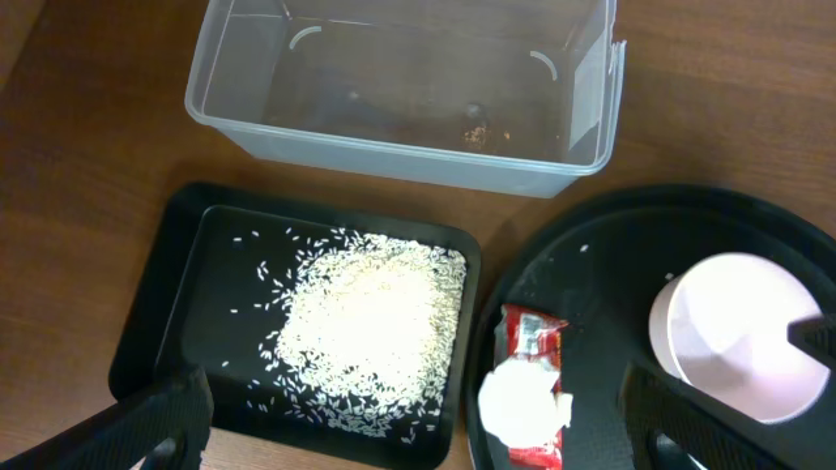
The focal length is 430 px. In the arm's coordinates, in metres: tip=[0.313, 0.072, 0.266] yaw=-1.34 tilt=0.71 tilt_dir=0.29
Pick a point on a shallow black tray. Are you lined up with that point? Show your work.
Shallow black tray: at (170, 300)
Going straight down, the gripper lands at: (430, 357)
Error right in the picture ≈ -0.230 m
Error up in the picture ≈ 0.044 m
Picture right, in the arm's axes = (cos(yaw), sin(yaw)) = (cos(-1.34), sin(-1.34)) = (0.229, -0.973)
Picture up, in the arm's axes = (-sin(yaw), cos(yaw)) = (0.973, 0.229)
Move = error right * picture right + error up * picture up = -0.230 * (0.229, -0.973) + 0.044 * (0.973, 0.229) = (-0.010, 0.234) m
Target = tip + move = (0.313, 0.072) + (-0.010, 0.234) = (0.303, 0.306) m
Distance to move = sqrt((-0.010)^2 + 0.234^2) = 0.234 m
Lined up (within 0.02 m)? 0.234 >= 0.02, so no
